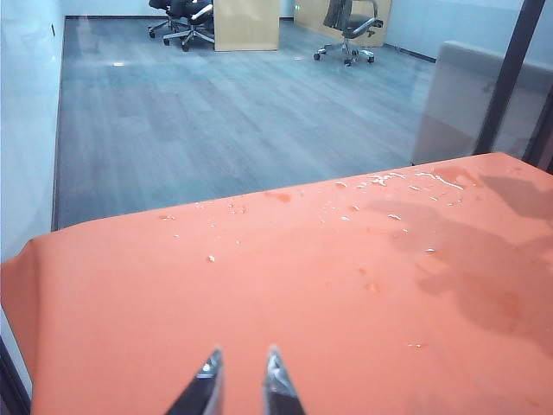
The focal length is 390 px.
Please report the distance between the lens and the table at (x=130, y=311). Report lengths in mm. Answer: 335
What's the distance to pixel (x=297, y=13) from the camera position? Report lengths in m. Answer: 5.706
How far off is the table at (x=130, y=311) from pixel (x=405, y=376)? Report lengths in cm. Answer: 22.9
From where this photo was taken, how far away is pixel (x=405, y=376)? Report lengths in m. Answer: 0.297
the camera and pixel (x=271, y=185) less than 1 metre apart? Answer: no
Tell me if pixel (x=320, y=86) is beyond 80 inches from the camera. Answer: yes
